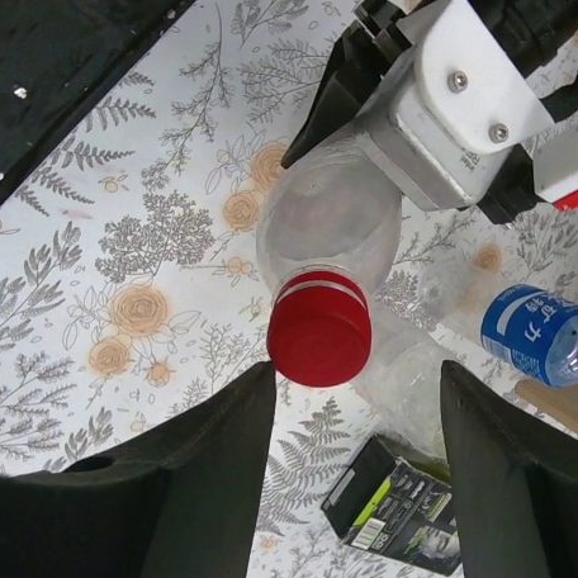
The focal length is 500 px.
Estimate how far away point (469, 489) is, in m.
0.11
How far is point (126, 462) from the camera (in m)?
0.08
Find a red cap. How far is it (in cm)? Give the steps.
Location: (320, 327)
Edges: (319, 271), (319, 387)
Span in the image = 387 − 271 = 116 px
Actual span ≈ 3.7 cm
Depth = focal length × actual span / span in the image = 500 × 3.7 / 116 = 15.9 cm
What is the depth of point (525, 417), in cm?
9.9
